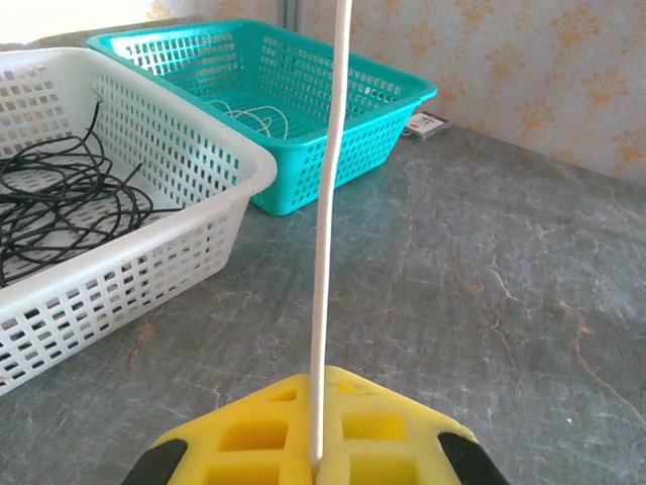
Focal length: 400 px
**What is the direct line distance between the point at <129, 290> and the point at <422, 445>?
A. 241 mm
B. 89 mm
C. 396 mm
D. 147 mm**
A. 241 mm

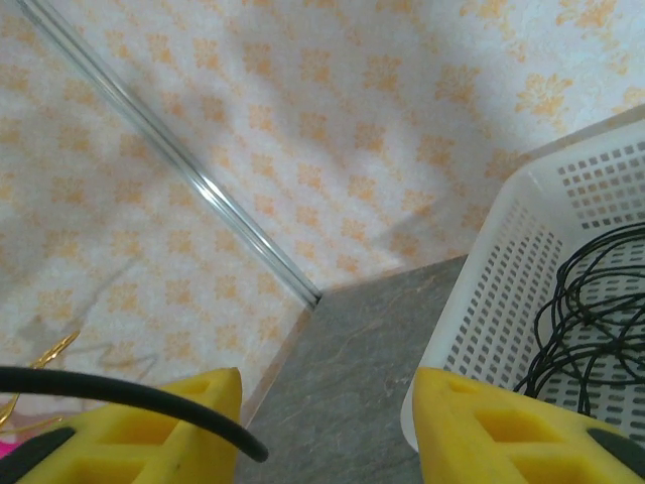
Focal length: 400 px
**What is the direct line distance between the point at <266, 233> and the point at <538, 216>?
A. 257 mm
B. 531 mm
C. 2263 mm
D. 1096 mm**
B. 531 mm

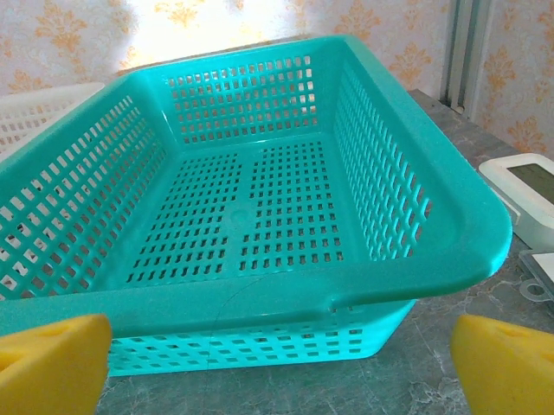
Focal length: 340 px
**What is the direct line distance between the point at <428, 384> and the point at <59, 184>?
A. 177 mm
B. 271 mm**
B. 271 mm

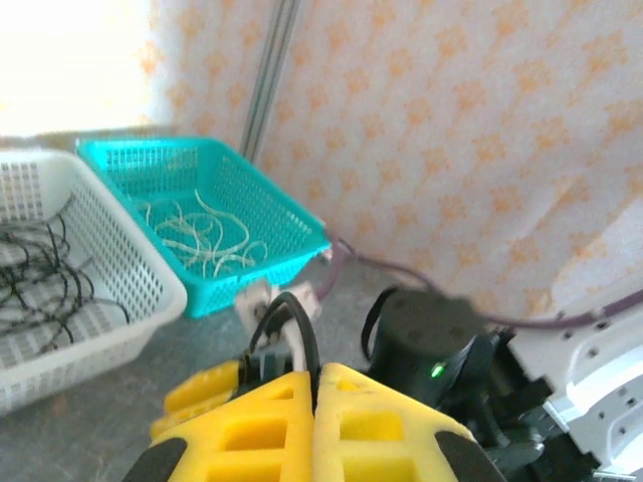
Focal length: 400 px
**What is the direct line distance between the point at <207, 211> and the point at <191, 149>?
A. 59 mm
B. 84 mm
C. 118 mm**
C. 118 mm

